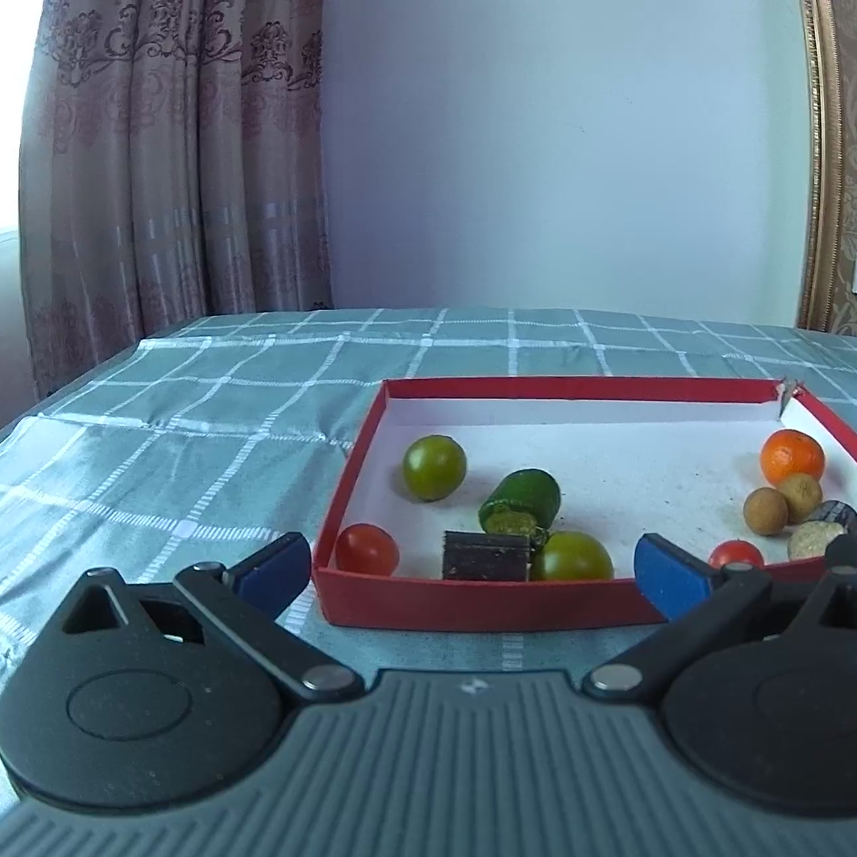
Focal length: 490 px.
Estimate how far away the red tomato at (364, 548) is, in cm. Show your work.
True size ≈ 2.7 cm
Endpoints: (335, 543), (399, 556)
Size in pixels = √((399 − 335)² + (556 − 543)²) = 65 px
Distance = focal length × true size ÷ size in pixels = 490 × 2.7 ÷ 65 = 20.4 cm
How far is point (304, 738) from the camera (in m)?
0.047
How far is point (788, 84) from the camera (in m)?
0.742
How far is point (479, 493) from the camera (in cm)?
26.8
